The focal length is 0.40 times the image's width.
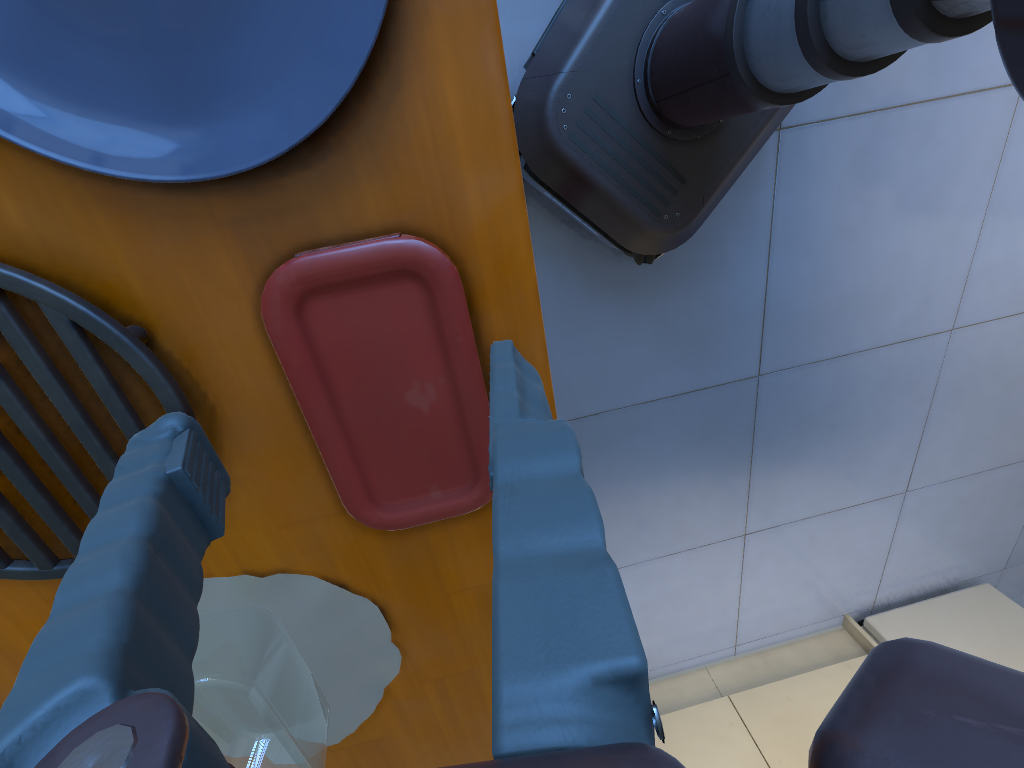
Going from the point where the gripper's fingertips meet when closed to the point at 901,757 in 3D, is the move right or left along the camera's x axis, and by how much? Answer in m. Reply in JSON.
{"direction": "right", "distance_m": 0.057}

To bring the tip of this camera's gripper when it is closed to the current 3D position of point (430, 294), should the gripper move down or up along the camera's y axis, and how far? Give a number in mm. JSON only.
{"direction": "up", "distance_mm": 43}

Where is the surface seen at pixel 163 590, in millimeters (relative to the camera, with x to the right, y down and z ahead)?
(-85, 51, 106)

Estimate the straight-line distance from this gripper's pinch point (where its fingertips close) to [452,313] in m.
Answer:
0.048

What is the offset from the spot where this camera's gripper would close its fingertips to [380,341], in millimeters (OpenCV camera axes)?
(-60, -20, 30)

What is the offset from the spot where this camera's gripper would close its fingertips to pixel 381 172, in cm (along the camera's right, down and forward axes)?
(-5.4, -9.7, 1.0)

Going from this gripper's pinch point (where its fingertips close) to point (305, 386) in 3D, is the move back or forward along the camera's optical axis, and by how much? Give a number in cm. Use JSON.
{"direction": "forward", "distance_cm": 2.9}

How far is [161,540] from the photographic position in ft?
0.384

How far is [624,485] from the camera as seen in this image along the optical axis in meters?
1.291

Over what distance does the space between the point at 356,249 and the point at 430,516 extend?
0.161 meters

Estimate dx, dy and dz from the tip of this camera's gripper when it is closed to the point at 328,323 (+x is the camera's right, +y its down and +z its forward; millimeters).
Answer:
(-84, -28, 22)

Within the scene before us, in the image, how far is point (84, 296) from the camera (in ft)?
0.671

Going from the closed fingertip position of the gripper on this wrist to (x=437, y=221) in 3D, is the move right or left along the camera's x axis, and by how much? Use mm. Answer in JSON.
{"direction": "left", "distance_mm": 30}

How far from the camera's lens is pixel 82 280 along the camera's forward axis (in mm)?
202

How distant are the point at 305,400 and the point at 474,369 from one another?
89 mm

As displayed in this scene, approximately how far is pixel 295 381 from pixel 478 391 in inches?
3.69

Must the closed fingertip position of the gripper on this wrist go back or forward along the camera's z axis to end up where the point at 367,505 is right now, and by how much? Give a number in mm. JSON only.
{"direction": "forward", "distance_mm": 66}

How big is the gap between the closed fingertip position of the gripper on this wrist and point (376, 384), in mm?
76

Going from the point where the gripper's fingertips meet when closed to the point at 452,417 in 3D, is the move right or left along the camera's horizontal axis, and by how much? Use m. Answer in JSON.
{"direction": "left", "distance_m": 0.027}

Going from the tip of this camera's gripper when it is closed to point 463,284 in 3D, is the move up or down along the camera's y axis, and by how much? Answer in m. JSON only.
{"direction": "up", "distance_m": 0.051}
